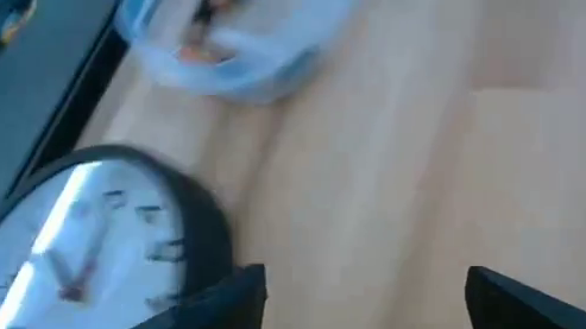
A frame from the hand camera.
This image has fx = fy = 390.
**Question:** In your own frame, how far and which ways do you need to move to touch the container @ (235, 48)? Use meters.
**Answer:** left by 0.088 meters / up by 0.078 meters / forward by 0.230 meters

